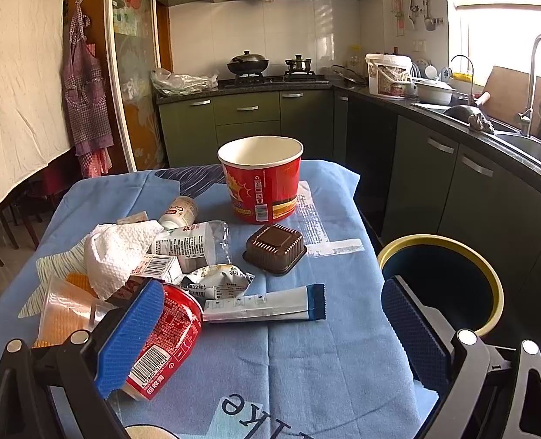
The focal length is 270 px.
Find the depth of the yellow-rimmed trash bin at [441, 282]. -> 17.1in
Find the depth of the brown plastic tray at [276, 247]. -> 12.8in
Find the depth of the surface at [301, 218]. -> 16.7in
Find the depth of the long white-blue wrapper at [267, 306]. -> 10.0in
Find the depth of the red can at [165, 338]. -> 7.8in
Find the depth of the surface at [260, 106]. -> 69.3in
